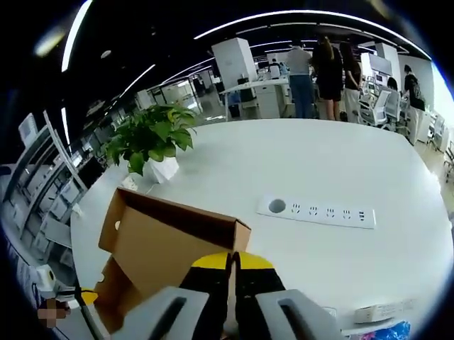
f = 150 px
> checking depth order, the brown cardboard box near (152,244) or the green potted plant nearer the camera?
brown cardboard box
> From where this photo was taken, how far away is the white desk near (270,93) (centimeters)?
242.6
